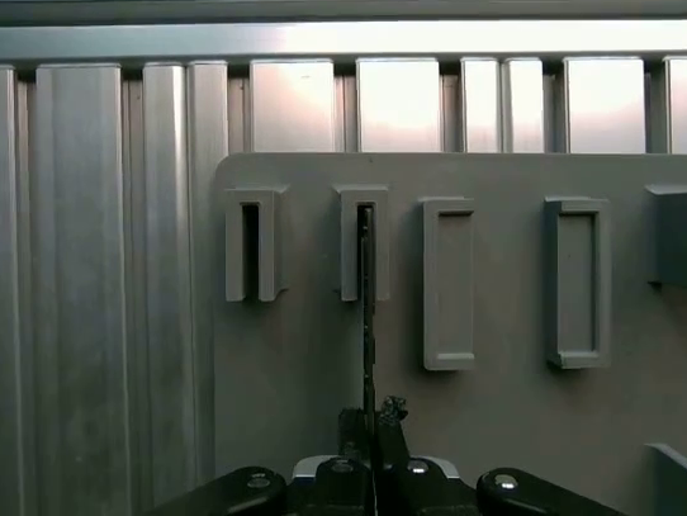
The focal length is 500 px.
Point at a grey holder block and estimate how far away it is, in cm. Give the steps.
Pixel: (578, 221)
Edge pixels: (578, 198), (578, 368)
Apparent size = 368 - 198 = 170 px
Physical size ~ 5.8 cm
Distance = focal length * physical size / apparent size = 500 * 5.8 / 170 = 17.1 cm
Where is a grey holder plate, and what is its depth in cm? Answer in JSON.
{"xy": [535, 350], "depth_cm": 18.2}
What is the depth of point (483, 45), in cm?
18.8
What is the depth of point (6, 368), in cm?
18.3
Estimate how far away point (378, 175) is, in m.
0.180
